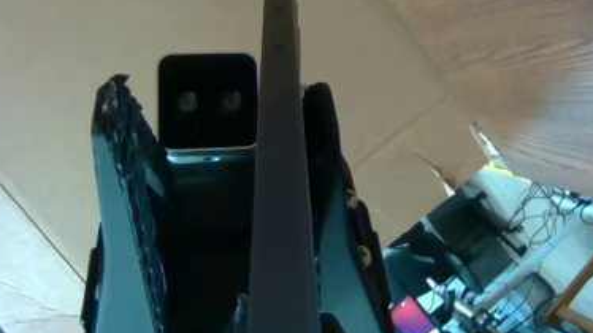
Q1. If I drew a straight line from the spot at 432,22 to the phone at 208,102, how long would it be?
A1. 633 mm.

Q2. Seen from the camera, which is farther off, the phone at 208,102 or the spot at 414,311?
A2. The spot at 414,311.

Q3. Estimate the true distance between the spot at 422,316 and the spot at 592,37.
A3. 3187 mm.

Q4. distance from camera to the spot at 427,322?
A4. 3421 mm.

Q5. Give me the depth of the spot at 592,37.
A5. 503 mm.

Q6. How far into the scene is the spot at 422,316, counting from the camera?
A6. 3437 mm.

